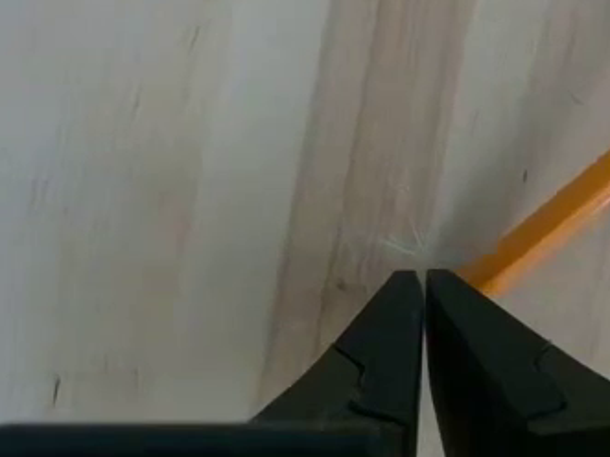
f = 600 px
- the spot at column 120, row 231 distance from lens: 4.4 inches
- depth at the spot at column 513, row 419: 2.3 inches
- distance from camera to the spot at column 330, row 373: 2.7 inches
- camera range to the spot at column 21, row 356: 4.5 inches
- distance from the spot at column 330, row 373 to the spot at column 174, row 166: 2.3 inches
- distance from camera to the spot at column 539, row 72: 4.2 inches
